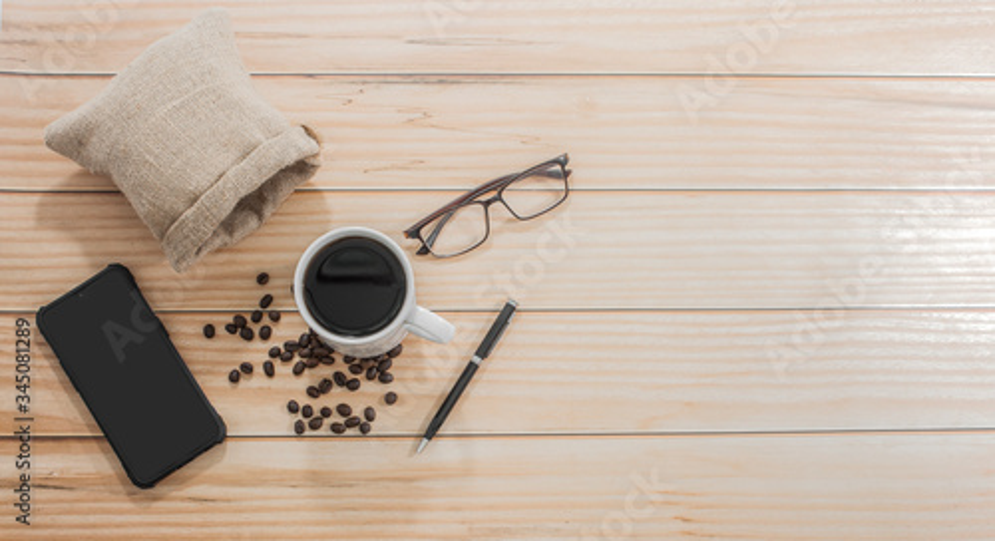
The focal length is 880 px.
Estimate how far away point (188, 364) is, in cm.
68.2
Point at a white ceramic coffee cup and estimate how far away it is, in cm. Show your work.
Position in the image: (400, 319)
Endpoints: (303, 255), (444, 343)
Size in pixels = sqrt((444 - 303)^2 + (343 - 255)^2) = 166 px
Actual size: about 11.5 cm
Depth = focal length * actual size / size in pixels = 880 * 11.5 / 166 = 61.0 cm
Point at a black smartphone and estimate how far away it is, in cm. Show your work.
Position in the image: (130, 376)
Endpoints: (76, 287), (184, 462)
Size in pixels = sqrt((184 - 76)^2 + (462 - 287)^2) = 206 px
Actual size: about 15.7 cm
Depth = focal length * actual size / size in pixels = 880 * 15.7 / 206 = 67.1 cm
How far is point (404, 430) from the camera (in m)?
0.68
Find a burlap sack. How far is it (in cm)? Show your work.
Position in the image: (190, 142)
Endpoints: (108, 86), (281, 201)
Size in pixels = sqrt((281 - 108)^2 + (201 - 86)^2) = 208 px
Actual size: about 14.9 cm
Depth = focal length * actual size / size in pixels = 880 * 14.9 / 208 = 63.0 cm
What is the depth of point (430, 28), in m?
0.71
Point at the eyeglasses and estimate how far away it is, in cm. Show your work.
Position in the image: (476, 209)
Endpoints: (408, 237), (570, 172)
Size in pixels = sqrt((570 - 408)^2 + (237 - 172)^2) = 175 px
Actual size: about 13.9 cm
Depth = focal length * actual size / size in pixels = 880 * 13.9 / 175 = 69.9 cm
